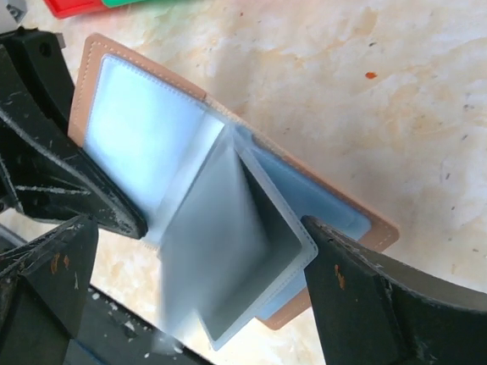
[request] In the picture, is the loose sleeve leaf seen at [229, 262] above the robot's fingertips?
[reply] no
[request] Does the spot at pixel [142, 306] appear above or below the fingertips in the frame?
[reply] below
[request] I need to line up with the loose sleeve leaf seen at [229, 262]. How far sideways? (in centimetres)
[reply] right by 1.3 centimetres
